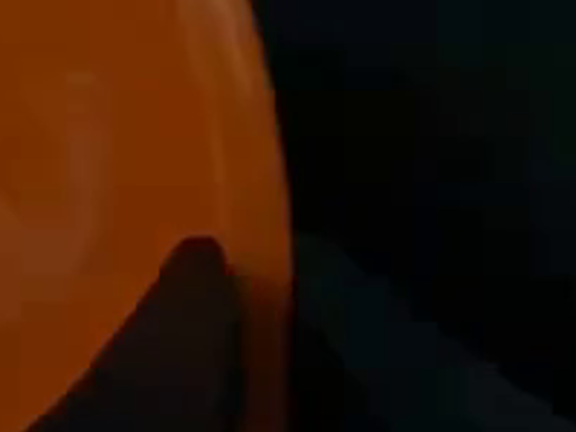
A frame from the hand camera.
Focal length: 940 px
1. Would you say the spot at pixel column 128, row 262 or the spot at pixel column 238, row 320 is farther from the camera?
spot at pixel column 128, row 262
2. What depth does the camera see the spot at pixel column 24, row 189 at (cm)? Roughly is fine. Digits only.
15
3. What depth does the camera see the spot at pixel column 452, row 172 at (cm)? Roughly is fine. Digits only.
18
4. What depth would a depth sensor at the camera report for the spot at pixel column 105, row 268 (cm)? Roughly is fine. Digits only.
14
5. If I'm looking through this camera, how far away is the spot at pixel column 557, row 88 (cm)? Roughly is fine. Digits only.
17
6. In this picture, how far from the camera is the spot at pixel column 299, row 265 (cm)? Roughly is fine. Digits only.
9
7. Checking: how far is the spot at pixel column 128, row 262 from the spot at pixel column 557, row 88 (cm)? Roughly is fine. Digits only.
9
